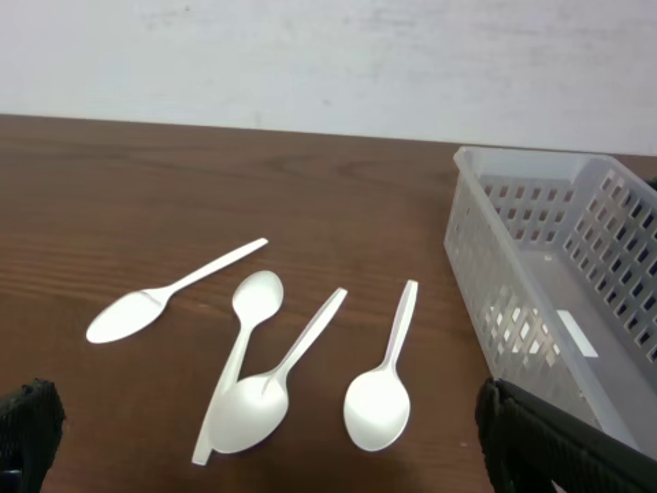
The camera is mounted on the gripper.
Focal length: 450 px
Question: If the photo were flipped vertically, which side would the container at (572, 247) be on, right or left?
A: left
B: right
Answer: B

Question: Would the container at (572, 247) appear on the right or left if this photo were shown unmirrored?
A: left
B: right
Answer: B

